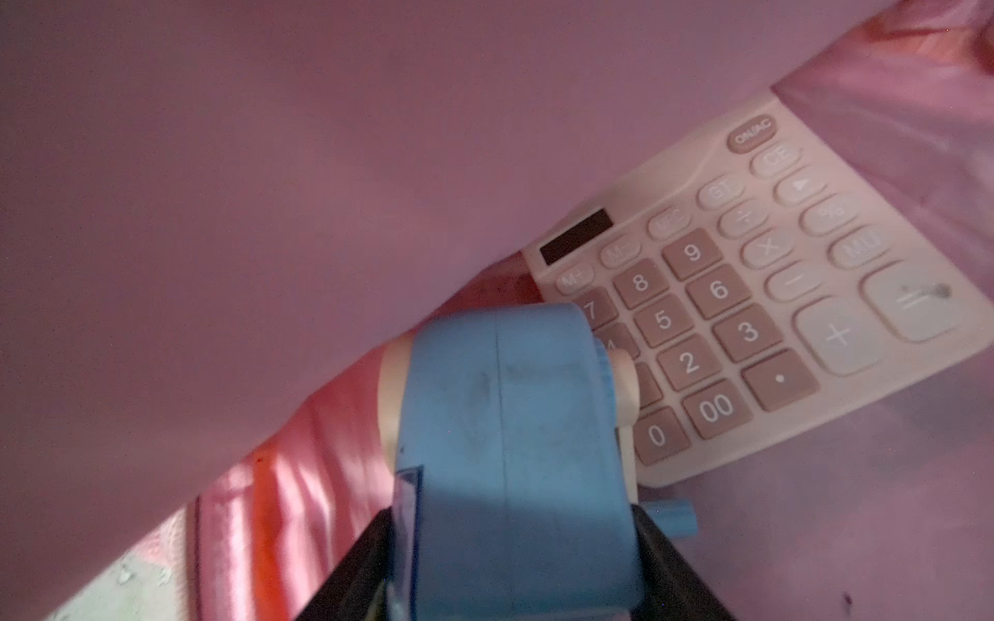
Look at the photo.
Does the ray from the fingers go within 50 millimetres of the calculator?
No
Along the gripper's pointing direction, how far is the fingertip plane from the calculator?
65 millimetres more.
